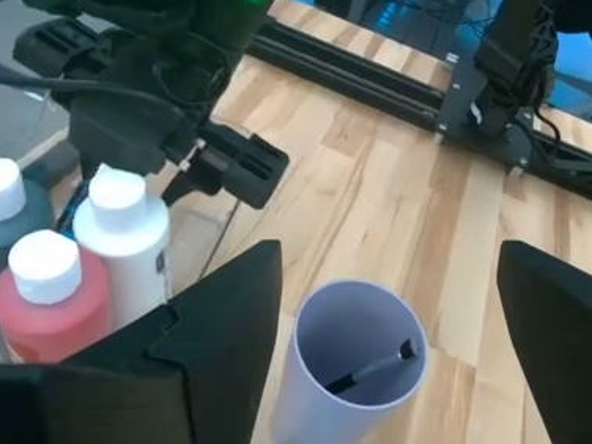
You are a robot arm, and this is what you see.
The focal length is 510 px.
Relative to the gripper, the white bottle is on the left.
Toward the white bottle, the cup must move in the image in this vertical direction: up.
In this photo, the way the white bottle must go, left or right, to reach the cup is right.
